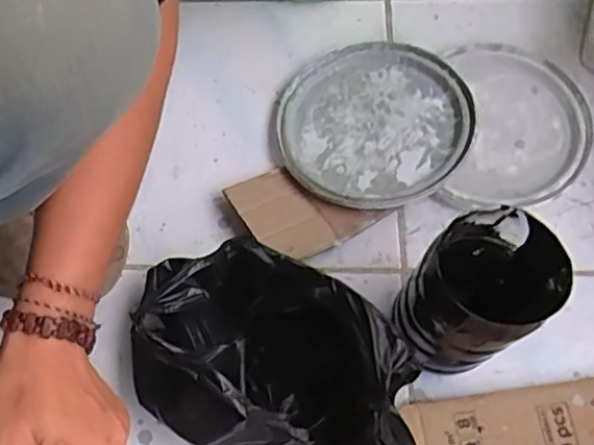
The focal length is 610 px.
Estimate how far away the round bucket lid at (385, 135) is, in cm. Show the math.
Opposite edges: (272, 125), (475, 125)
Real span ≈ 18.7 cm
Apparent span = 475 - 272 = 203 px
Depth = focal length × real span / apparent span = 610 × 18.7 / 203 = 56.2 cm
